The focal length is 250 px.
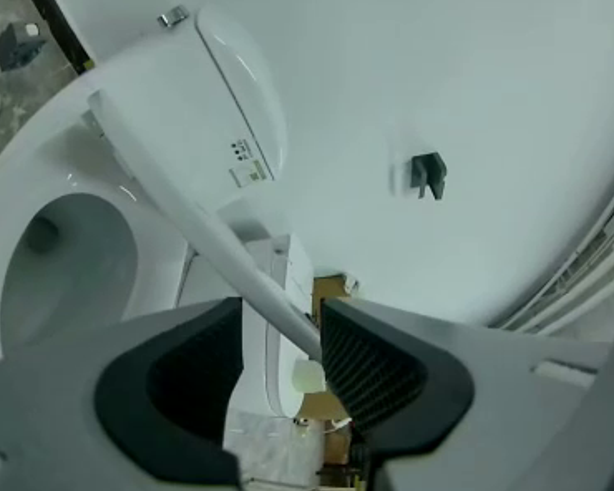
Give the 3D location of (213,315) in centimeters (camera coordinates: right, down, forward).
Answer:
(-3.7, 3.0, 10.0)

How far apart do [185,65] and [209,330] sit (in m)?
0.41

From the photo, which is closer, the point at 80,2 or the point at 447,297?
the point at 80,2

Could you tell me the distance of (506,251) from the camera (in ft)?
5.04

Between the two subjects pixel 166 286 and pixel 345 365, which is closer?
pixel 345 365

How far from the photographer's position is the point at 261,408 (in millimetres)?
828

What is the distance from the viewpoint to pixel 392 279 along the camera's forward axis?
1.78 m

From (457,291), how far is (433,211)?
127.9cm

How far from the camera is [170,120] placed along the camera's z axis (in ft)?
1.24

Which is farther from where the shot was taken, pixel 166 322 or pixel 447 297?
pixel 447 297

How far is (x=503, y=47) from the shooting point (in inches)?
19.96

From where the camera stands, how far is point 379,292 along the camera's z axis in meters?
1.99

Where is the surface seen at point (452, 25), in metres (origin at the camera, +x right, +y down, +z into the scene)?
(0.429, -0.577, 0.472)

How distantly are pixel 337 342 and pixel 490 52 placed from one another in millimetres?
922

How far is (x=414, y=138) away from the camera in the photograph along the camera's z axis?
80.8cm

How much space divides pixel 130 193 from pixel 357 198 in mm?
901

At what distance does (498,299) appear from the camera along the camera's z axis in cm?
241.9
